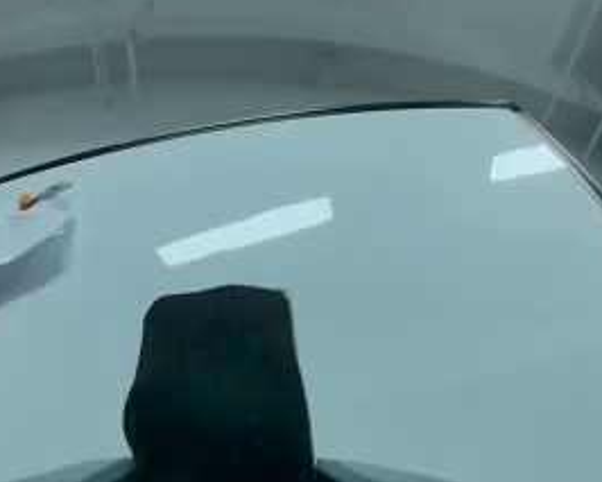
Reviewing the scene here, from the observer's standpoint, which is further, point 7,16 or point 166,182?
point 7,16

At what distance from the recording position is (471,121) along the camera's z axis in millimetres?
466

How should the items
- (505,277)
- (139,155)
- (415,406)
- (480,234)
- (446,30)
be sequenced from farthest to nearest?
(446,30)
(139,155)
(480,234)
(505,277)
(415,406)

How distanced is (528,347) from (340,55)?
98.99 inches

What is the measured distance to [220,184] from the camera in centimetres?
38.1

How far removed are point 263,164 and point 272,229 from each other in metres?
0.119

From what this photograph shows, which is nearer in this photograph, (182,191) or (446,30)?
(182,191)

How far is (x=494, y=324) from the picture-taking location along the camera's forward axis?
240 mm

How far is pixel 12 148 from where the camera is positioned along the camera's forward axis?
4.363 feet

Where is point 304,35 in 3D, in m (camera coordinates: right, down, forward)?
(0.066, -1.377, 2.209)

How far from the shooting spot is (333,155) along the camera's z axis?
0.410 metres

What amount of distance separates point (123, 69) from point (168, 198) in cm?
181.8

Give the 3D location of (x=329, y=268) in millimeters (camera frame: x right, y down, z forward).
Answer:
(23, 22, 282)

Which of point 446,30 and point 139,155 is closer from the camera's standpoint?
point 139,155

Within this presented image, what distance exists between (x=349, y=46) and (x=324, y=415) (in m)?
2.582

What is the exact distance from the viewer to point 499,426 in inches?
7.33

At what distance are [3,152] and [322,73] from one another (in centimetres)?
204.2

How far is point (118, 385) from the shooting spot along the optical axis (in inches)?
8.13

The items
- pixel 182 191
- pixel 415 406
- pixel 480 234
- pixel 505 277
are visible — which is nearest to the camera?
pixel 415 406

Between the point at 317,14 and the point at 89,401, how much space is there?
253.0cm

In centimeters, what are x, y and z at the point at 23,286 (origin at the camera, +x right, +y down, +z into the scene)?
(-28.8, 3.9, 28.2)

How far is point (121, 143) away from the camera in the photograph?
49.3 centimetres

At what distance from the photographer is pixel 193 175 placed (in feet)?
1.314
